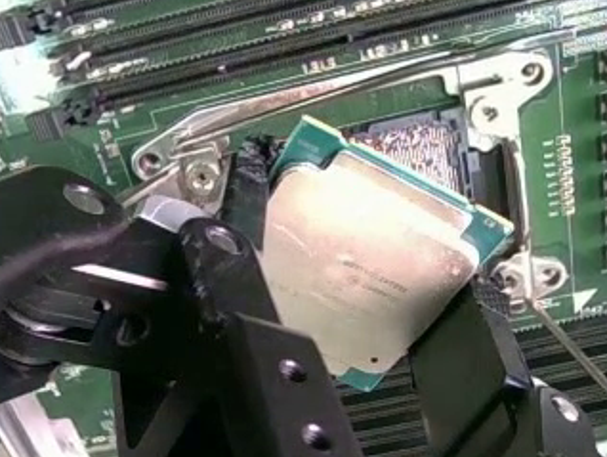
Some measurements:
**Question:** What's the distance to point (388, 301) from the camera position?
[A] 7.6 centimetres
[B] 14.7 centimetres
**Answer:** B

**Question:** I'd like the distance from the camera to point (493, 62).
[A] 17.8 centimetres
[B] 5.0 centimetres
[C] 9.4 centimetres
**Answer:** A

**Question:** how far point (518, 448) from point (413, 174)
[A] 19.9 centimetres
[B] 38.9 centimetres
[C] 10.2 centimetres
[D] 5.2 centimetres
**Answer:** D

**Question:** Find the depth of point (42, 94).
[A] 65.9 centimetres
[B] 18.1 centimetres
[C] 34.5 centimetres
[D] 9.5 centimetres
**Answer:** B

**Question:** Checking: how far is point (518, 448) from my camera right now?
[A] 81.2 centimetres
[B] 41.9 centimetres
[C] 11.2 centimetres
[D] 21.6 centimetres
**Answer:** C

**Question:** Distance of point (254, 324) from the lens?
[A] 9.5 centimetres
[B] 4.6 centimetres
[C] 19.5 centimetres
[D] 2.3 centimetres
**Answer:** A

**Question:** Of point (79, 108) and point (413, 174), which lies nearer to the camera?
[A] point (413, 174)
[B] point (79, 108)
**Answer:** A

